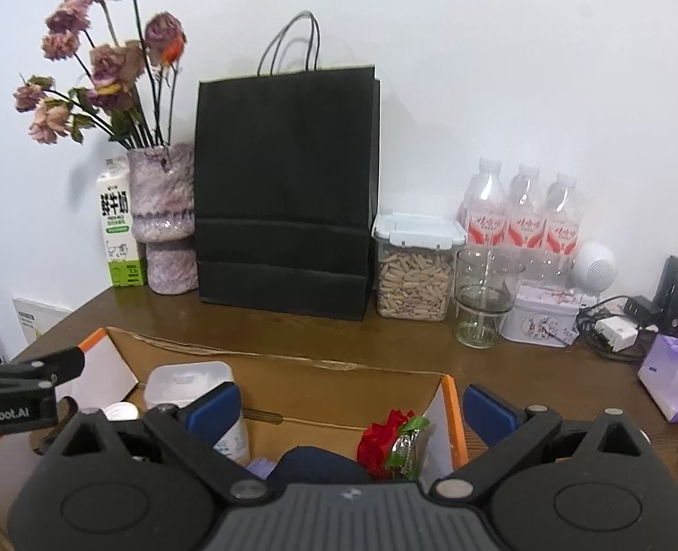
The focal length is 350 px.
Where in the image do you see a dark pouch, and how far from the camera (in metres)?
(315,465), 0.211 metres

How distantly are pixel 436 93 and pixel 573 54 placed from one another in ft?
0.814

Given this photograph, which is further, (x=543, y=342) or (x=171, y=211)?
(x=171, y=211)

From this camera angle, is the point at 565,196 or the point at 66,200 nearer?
the point at 565,196

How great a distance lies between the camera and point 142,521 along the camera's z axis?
0.128 feet

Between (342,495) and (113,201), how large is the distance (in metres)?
0.636

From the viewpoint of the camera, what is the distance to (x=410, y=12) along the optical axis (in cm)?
41.5

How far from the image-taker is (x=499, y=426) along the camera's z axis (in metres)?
0.094

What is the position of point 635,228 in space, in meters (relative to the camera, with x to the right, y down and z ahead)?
(0.516, -0.096, 0.449)

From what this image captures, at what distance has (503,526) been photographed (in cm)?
4.0

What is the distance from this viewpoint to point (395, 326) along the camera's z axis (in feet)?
1.535

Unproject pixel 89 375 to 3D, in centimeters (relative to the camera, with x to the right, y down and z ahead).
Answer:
(-24.1, 9.0, 26.4)

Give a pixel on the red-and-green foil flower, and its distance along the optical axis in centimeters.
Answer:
[393,444], 21.8 centimeters

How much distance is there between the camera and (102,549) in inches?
1.20

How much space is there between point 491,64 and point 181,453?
0.569m

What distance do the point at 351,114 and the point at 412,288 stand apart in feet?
0.779

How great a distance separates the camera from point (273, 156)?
1.423 feet

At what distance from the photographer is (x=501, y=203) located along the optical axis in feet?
1.491

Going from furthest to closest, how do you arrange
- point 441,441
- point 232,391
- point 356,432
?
point 356,432 → point 441,441 → point 232,391

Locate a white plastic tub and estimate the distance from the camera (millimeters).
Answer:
(190,382), 223 millimeters
